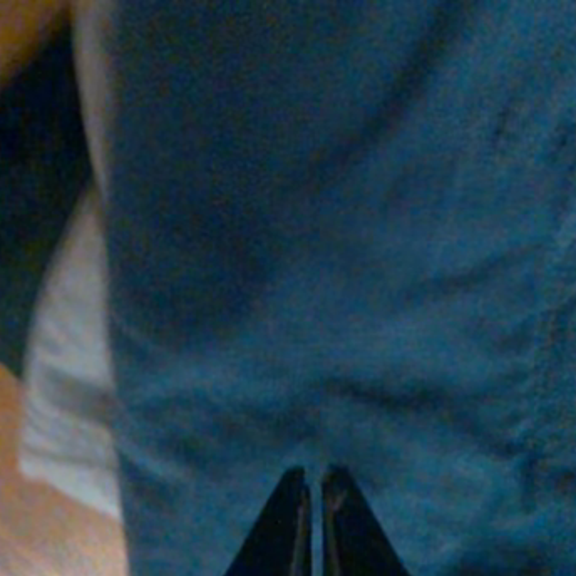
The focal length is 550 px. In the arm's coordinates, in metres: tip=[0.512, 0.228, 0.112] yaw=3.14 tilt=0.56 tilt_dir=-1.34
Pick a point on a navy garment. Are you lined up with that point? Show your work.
Navy garment: pixel (20, 153)
Spot straight below the gripper: (359, 422)
Offset right in the picture: about -0.130 m
Offset up in the picture: about 0.100 m
Picture right, in the arm's axes = (cos(yaw), sin(yaw)) = (cos(3.14), sin(3.14)) = (-1.000, 0.002)
Picture up, in the arm's axes = (-sin(yaw), cos(yaw)) = (-0.002, -1.000)
Move = offset right * picture right + offset up * picture up = -0.130 * (-1.000, 0.002) + 0.100 * (-0.002, -1.000) = (0.130, -0.100) m
Target = tip + move = (0.512, 0.228) + (0.130, -0.100) = (0.642, 0.128) m
Length of the move = sqrt(0.130^2 + (-0.100)^2) = 0.164 m
Lined up (within 0.02 m)? 0.164 >= 0.02, so no
